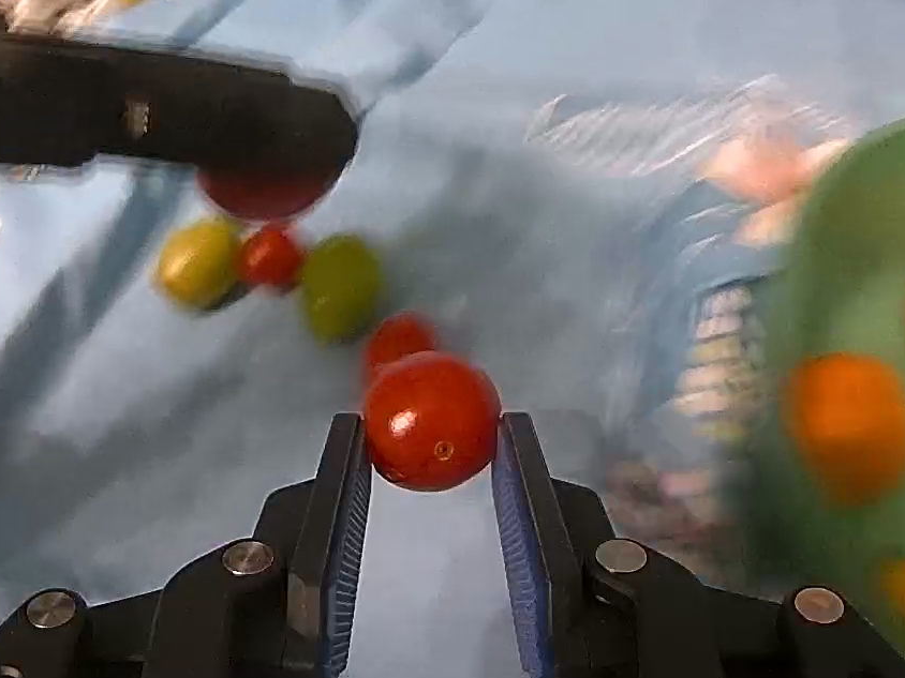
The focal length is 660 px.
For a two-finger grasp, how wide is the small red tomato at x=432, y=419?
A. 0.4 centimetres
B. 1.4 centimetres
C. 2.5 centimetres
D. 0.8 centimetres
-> C
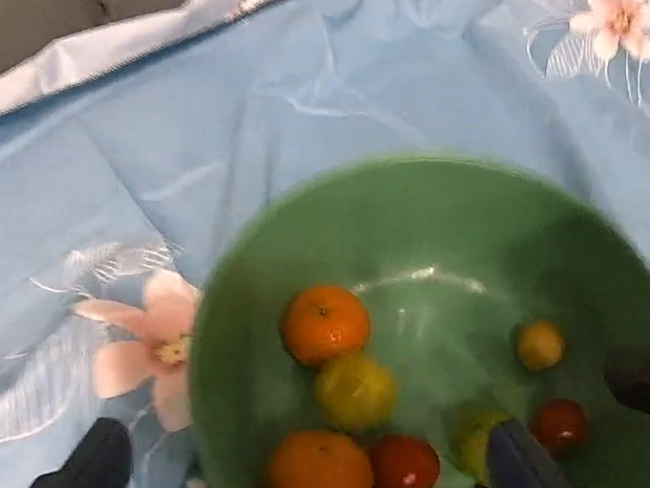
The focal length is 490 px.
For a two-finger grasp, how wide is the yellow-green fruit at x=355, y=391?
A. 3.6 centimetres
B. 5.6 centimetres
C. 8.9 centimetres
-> A
